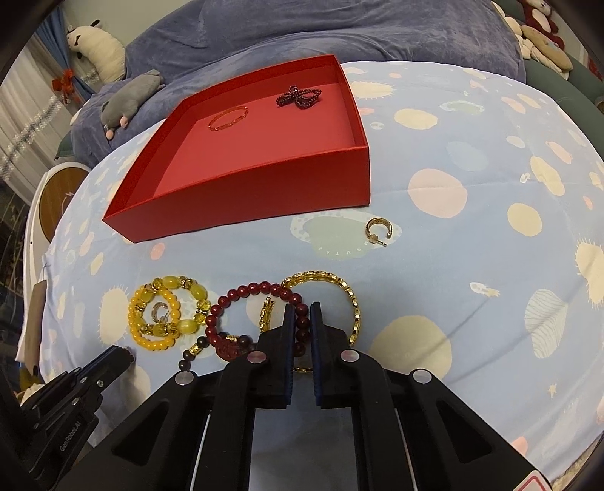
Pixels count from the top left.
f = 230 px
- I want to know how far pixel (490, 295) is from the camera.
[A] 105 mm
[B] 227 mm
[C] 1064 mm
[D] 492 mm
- A
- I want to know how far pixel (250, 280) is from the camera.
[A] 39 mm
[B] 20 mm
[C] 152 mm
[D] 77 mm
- C
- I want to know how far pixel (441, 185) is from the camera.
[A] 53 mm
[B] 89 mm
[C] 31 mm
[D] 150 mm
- D
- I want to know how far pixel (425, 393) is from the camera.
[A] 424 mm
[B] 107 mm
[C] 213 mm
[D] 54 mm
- D
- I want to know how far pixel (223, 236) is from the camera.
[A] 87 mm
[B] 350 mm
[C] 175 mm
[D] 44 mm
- C
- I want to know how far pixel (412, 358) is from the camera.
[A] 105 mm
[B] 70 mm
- A
